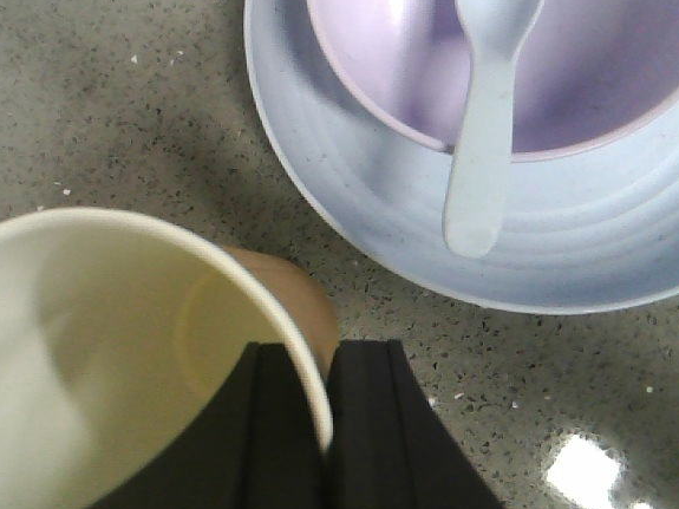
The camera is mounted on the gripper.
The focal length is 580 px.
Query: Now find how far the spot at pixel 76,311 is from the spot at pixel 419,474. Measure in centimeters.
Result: The estimated distance from the spot at pixel 76,311 to the spot at pixel 419,474 is 10.4 cm.
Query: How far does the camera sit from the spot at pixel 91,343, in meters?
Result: The spot at pixel 91,343 is at a depth of 0.158 m.
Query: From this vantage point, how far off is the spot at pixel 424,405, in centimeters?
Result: The range from the camera to the spot at pixel 424,405 is 9.1 cm.
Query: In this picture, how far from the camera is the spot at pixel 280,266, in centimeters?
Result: Along the camera's viewing axis, the spot at pixel 280,266 is 23.9 cm out.
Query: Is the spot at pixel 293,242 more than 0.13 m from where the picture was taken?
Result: Yes.
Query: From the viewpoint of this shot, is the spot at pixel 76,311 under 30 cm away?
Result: Yes.
